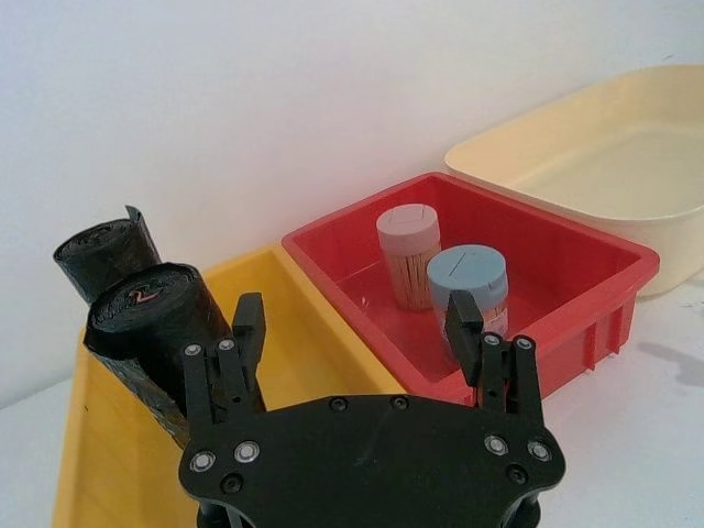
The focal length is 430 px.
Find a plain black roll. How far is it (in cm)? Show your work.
Position in the image: (102, 251)
Opposite edges: (68, 278), (146, 230)
Apparent span = √((146 - 68)² + (278 - 230)²) = 92 px
Real span ≈ 5.0 cm
Distance from the camera = focal length · real span / apparent span = 430 · 5.0 / 92 = 23.4 cm
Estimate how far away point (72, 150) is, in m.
0.361
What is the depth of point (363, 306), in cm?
42.5
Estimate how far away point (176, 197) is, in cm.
41.4
